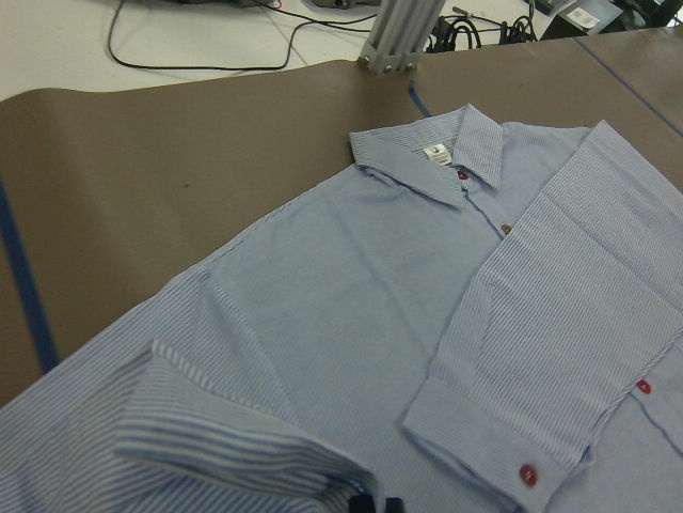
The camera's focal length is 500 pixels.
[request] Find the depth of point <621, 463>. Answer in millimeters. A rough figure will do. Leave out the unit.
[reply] 351
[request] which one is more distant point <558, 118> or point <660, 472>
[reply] point <558, 118>
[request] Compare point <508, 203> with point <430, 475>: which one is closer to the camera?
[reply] point <430, 475>
